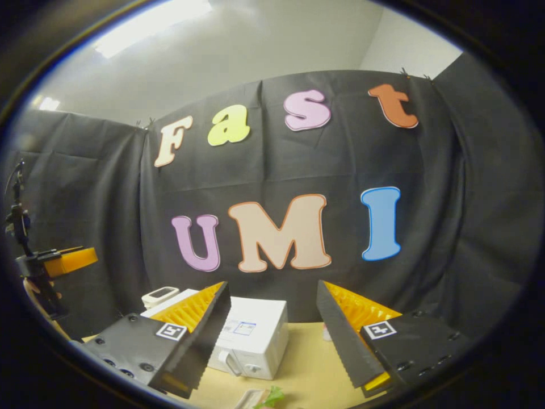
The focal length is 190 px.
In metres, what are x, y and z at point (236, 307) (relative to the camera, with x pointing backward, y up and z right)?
(-0.493, -0.372, -0.118)

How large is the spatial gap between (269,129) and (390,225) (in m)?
0.628

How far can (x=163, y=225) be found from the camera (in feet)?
2.664

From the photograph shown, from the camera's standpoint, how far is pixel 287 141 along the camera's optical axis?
0.665 meters

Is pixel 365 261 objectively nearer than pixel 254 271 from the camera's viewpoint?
Yes

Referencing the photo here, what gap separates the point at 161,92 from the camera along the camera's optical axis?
853mm

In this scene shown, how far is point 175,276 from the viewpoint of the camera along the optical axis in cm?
78.8

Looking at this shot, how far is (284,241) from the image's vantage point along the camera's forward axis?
638 millimetres

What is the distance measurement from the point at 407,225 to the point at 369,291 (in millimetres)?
324

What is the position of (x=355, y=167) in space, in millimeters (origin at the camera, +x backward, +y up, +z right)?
(-593, 152, 294)

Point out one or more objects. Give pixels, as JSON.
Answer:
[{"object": "pale wooden worktop", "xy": [308, 363]}]

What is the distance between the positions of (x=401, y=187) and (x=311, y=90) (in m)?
0.602

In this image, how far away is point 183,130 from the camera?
81.5cm

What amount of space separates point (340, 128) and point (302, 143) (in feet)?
0.548

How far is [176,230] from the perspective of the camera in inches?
30.66

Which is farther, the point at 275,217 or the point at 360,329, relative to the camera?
the point at 275,217

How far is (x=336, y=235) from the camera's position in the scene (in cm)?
60.3

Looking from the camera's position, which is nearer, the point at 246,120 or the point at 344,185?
the point at 344,185
